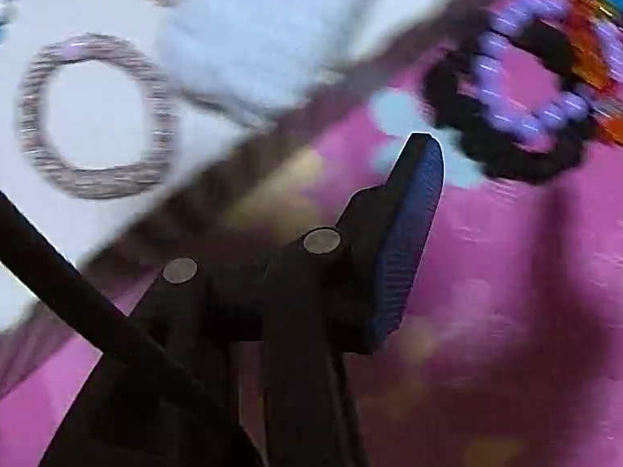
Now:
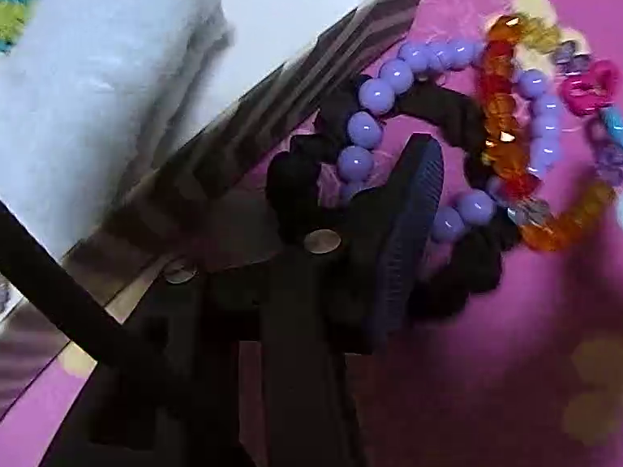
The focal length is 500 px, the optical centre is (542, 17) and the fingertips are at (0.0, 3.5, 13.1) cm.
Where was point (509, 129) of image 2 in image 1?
[597, 56]
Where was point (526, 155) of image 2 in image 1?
[608, 74]
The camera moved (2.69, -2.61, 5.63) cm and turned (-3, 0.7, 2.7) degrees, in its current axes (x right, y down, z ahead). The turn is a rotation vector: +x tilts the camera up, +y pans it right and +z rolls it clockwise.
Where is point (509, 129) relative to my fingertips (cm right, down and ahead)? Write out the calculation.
Same point in image 1: (597, 56)
Lens distortion: small
With the camera's turn undone = (597, 56) rotated by (3, -0.7, -2.7) degrees = (592, 27)
Parallax in y = 27 − 129 = -102 px
Pixels from centre = 27 − 17 = 10 px
Depth = (focal length × move down − pixels from centre × move ahead) ÷ parallax = (500 × (-2.61) − 10 × 5.63) ÷ (-102) = (-1305 − 56.3) ÷ (-102) = -1361.3 ÷ (-102) = 13.3 cm
Right of the camera = (x − centre x) × depth ÷ focal length = (509 − 542) × 13.3 ÷ 500 = -0.9 cm
Down from the camera = (y − centre y) × depth ÷ focal length = (129 − 17) × 13.3 ÷ 500 = 3.0 cm
Offset = (right, down, depth) − fingertips = (-0.9, 3.0, 13.3) − (0.0, 3.5, 13.1) = (-0.9, -0.5, 0.2) cm
Between the fingers? yes
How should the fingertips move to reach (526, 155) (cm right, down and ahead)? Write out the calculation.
Same point in image 1: (608, 74)
Lens distortion: small
With the camera's turn undone = (608, 74) rotated by (3, -0.7, -2.7) degrees = (603, 45)
Parallax in y = 45 − 155 = -110 px
Pixels from centre = 45 − 17 = 28 px
Depth = (focal length × move down − pixels from centre × move ahead) ÷ parallax = (500 × (-2.61) − 28 × 5.63) ÷ (-110) = (-1305 − 157.64) ÷ (-110) = -1462.64 ÷ (-110) = 13.3 cm
Right of the camera = (x − centre x) × depth ÷ focal length = (526 − 542) × 13.3 ÷ 500 = -0.4 cm
Down from the camera = (y − centre y) × depth ÷ focal length = (155 − 17) × 13.3 ÷ 500 = 3.7 cm
Offset = (right, down, depth) − fingertips = (-0.4, 3.7, 13.3) − (0.0, 3.5, 13.1) = (-0.4, 0.2, 0.2) cm
Between the fingers? yes
